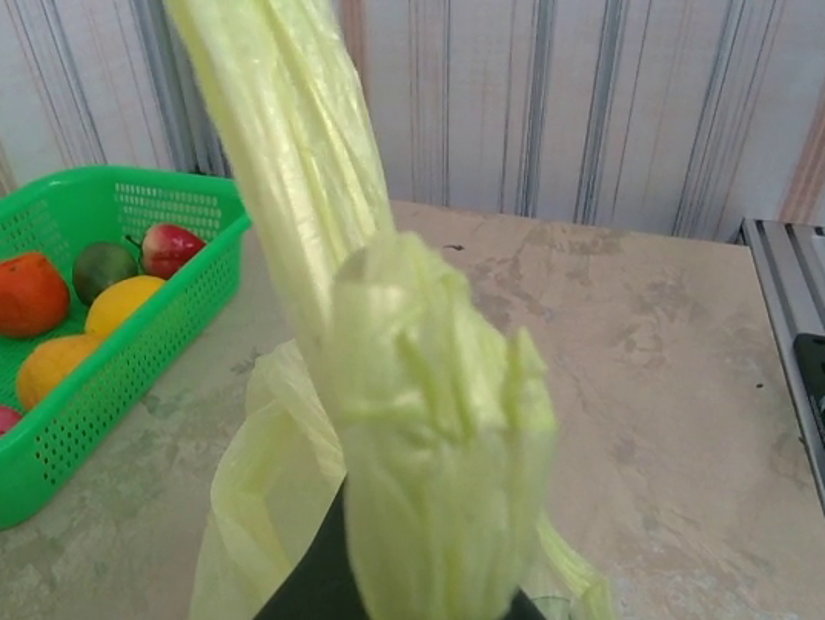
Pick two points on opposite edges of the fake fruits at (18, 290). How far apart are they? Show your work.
True size ≈ 7.3 cm
Edge pixels: (5, 260), (37, 335)
Size in pixels = √((37 − 5)² + (335 − 260)²) = 82 px
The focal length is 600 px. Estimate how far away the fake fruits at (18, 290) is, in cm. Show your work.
Depth = focal length × true size ÷ size in pixels = 600 × 7.3 ÷ 82 = 53.4 cm
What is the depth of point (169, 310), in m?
0.480
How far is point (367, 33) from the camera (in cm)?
72.4
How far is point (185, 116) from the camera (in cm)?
84.9
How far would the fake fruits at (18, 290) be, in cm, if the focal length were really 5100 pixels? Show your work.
Depth = focal length × true size ÷ size in pixels = 5100 × 7.3 ÷ 82 = 454.0 cm
